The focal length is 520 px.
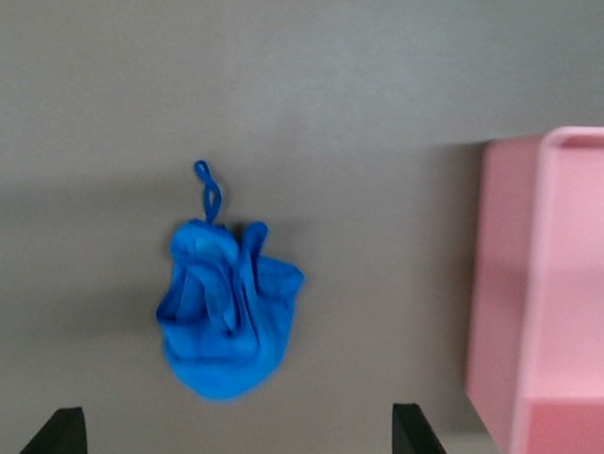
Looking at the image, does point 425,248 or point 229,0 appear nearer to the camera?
point 229,0

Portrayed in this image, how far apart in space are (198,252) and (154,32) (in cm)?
16.5

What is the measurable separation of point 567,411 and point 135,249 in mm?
379

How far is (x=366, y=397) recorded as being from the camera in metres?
0.444

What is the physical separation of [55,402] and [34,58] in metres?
0.278

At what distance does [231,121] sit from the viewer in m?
0.392

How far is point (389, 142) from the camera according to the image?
0.405 metres

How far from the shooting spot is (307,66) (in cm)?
38.9

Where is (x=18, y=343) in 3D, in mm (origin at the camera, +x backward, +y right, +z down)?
(-410, -233, 96)

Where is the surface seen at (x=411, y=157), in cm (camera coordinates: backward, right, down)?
(-40.8, 8.5, -5.4)

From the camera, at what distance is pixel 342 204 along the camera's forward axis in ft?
1.351

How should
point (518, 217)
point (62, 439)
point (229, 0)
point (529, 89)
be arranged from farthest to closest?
point (529, 89) → point (229, 0) → point (518, 217) → point (62, 439)

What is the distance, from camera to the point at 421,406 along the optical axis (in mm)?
449

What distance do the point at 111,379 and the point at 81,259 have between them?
105 mm

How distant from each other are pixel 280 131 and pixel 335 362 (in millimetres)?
195

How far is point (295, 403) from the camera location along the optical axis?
44.1 cm

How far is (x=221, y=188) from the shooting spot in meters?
0.402

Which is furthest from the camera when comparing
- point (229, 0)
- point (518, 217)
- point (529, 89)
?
point (529, 89)

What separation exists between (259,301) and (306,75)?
174 millimetres

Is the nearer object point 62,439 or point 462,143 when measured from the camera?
point 62,439

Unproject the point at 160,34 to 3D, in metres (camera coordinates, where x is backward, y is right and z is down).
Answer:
(-0.376, -0.105, -0.143)

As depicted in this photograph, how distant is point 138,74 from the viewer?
380 mm

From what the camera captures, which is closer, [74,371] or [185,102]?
[185,102]
